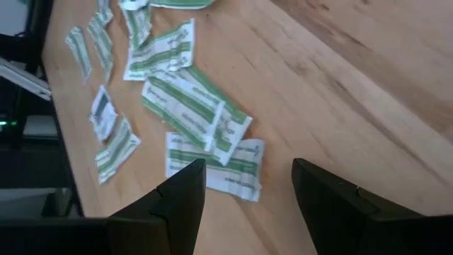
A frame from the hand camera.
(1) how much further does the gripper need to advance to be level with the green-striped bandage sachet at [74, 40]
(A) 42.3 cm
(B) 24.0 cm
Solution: B
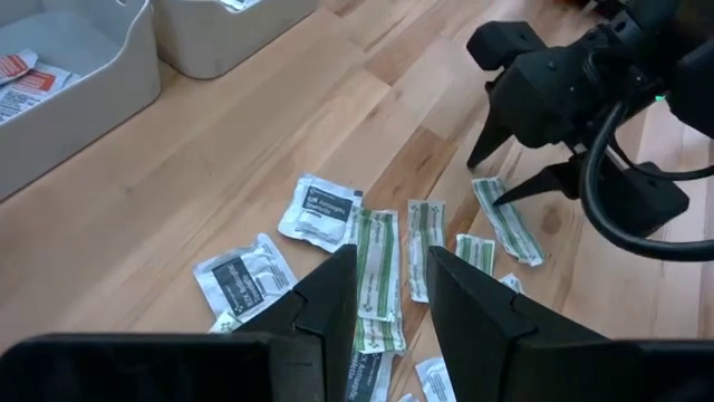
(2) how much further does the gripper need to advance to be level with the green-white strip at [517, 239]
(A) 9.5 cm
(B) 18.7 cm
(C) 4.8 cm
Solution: B
